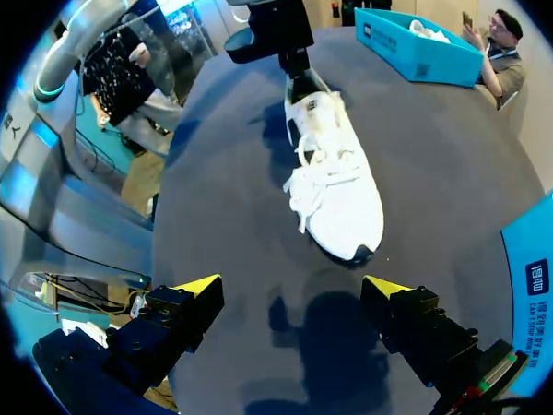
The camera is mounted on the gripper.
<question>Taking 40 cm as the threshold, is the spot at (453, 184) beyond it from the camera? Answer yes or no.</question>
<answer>No</answer>
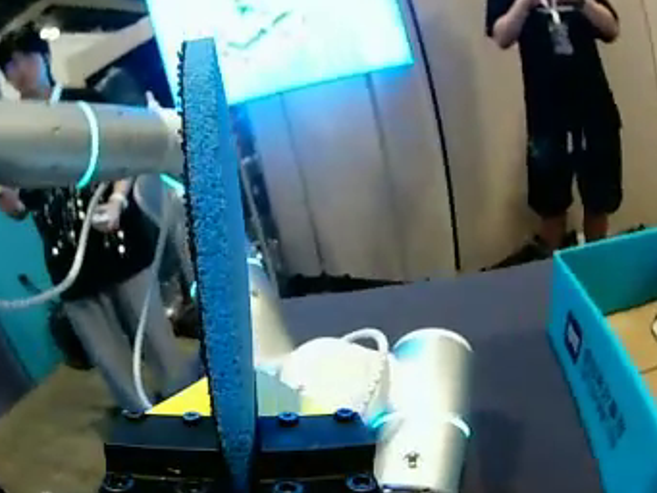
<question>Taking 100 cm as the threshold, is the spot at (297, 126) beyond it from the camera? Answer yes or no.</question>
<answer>Yes</answer>
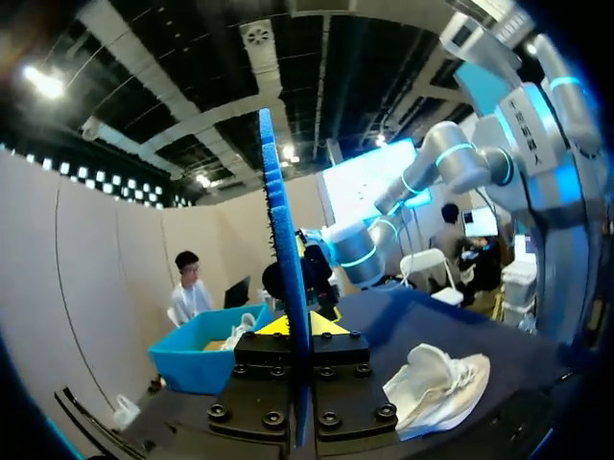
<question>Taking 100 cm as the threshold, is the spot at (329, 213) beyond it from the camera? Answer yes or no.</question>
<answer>Yes</answer>
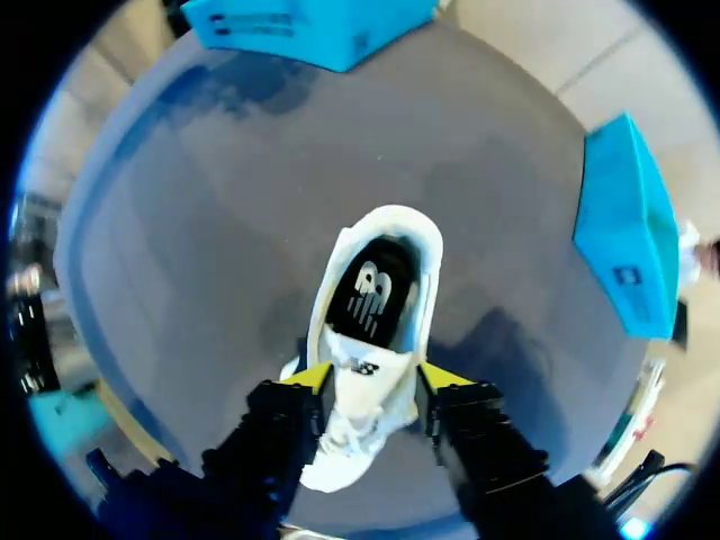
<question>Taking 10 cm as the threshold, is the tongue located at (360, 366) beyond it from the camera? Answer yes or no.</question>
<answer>Yes</answer>
